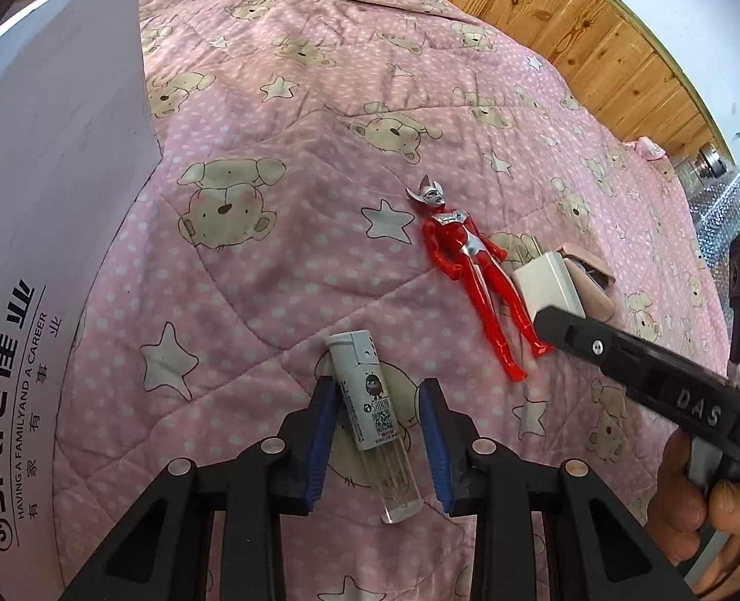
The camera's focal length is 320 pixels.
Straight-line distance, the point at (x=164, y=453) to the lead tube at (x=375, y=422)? 3.4 in.
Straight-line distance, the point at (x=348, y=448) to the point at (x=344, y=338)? 1.8 in.
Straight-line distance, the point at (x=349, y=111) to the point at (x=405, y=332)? 6.2 in.
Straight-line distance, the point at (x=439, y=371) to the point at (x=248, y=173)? 5.5 in.
